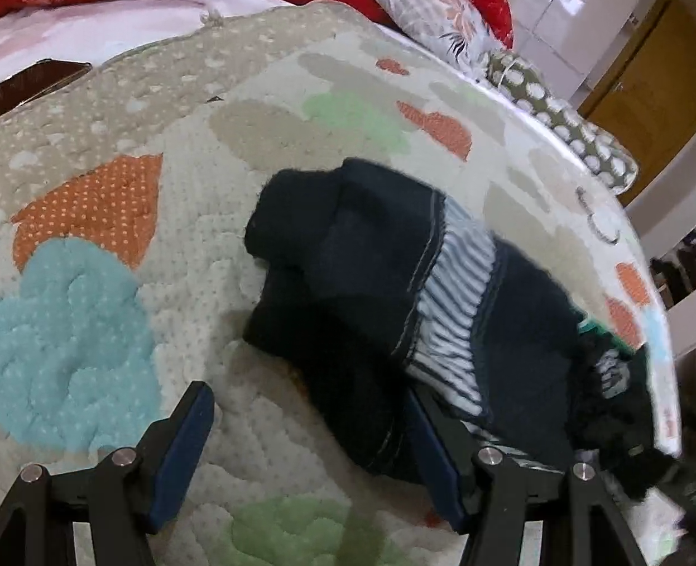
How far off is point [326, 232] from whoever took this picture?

I'd say 130 mm.

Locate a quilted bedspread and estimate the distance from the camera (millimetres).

[98, 279], 110 mm

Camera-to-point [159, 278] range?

It's roughly 125 mm from the lens.

